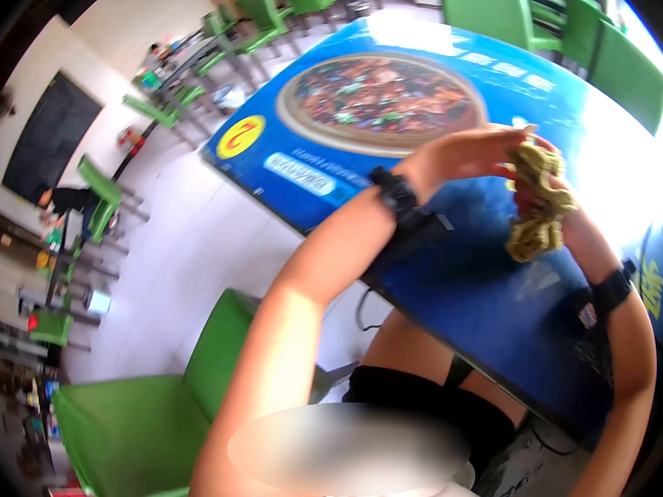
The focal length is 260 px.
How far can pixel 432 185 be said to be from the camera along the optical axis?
265 mm

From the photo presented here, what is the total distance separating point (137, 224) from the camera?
6.479 feet

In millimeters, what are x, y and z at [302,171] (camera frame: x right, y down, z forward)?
(-46, -123, 396)

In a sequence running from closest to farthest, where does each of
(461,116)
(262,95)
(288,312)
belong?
(288,312) < (461,116) < (262,95)

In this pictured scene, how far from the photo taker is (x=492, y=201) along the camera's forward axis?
28.1 cm

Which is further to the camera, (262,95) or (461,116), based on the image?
(262,95)

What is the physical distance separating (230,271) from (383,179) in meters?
1.470

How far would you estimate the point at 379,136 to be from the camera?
370mm

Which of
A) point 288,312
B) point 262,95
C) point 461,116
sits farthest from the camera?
point 262,95

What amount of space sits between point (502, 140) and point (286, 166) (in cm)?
32.8

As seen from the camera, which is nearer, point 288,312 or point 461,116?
point 288,312

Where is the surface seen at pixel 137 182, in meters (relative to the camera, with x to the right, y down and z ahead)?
(-2.144, -0.748, 2.165)

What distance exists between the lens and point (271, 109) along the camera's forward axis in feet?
1.636

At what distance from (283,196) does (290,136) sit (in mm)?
133

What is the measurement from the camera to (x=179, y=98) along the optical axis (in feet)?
5.706

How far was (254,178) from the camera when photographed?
0.433 m

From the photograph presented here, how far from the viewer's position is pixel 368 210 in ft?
0.840

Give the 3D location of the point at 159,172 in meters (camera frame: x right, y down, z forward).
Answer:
(-1.684, -0.756, 2.017)

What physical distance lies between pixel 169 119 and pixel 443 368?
2.383 m

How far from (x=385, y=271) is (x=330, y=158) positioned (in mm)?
205

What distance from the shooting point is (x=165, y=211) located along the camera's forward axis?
1.785 meters

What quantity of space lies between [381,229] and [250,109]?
1.610 ft
